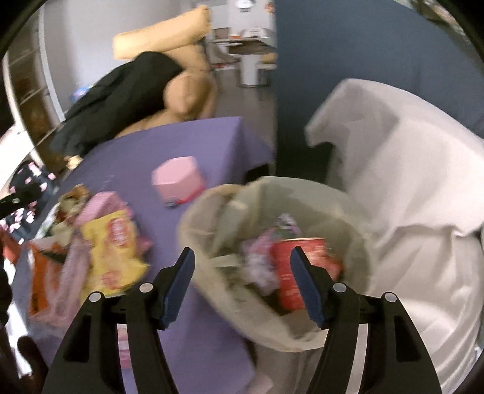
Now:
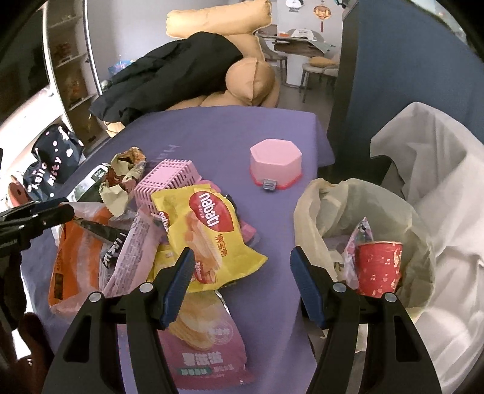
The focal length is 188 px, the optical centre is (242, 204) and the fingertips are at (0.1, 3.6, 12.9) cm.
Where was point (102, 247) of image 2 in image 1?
[61, 269]
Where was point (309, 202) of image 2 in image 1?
[192, 214]
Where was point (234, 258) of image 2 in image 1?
[130, 269]
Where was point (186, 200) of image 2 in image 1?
[103, 227]
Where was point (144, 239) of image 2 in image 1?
[77, 261]
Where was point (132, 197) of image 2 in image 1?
[74, 229]
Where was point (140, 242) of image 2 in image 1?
[75, 263]
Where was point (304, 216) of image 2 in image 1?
[183, 229]
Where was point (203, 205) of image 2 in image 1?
[115, 229]
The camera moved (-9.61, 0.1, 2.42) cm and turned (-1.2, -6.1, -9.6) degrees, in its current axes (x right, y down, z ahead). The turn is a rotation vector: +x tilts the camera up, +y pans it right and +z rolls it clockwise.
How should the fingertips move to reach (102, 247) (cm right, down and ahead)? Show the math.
Match in image 1: (61, 269)
Lens distortion: too large to triangulate
Depth by eye ≈ 15.1 cm
Right of the camera ≈ -14.4 cm
Down from the camera ≈ 4.4 cm
Offset = (right, down, depth) - fingertips = (-14.4, 4.4, 15.1) - (0.1, 3.6, 12.9) = (-14.5, 0.8, 2.2) cm
Between the fingers? no
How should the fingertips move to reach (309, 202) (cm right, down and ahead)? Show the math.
Match in image 1: (192, 214)
Lens distortion: small
Corrected for the turn = (192, 214) rotated by (1.2, 6.1, 9.6) degrees = (212, 203)
Parallax in x = 212 - 309 = -97 px
Pixels from centre = 212 - 242 = -30 px
Depth = (focal length * move right - pixels from centre * move ahead) / parallax = (188 * (-9.61) - (-30) * 2.42) / (-97) = (-1806.68 - (-72.6)) / (-97) = -1734.08 / (-97) = 17.9 cm
Right of the camera ≈ 6.7 cm
Down from the camera ≈ -0.2 cm
Offset = (right, down, depth) - fingertips = (6.7, -0.2, 17.9) - (0.1, 3.6, 12.9) = (6.6, -3.8, 5.0) cm
Between the fingers? no
